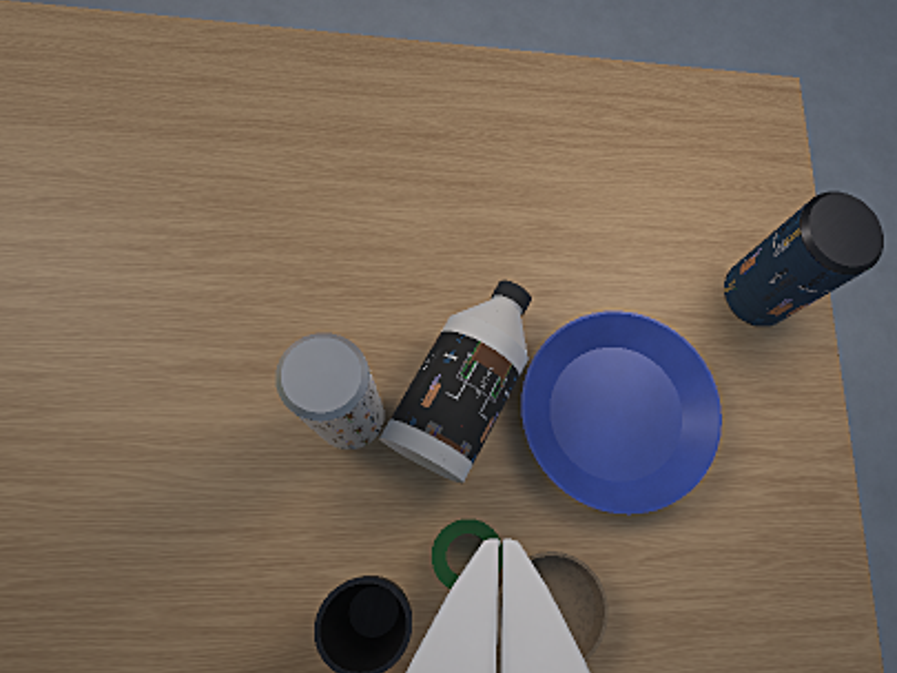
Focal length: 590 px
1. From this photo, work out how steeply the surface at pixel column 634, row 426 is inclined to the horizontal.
0 deg
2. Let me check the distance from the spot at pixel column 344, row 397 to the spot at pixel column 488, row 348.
4.8 inches
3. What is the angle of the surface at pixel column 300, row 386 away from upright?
90 deg
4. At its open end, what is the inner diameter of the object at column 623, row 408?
6.5 inches
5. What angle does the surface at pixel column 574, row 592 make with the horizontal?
0 deg
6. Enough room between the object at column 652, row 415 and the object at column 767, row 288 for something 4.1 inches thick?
No
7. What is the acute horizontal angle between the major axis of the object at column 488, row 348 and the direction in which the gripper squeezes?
64 deg
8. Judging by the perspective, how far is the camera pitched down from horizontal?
71 deg
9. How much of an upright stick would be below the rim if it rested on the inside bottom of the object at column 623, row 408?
0.7 inches
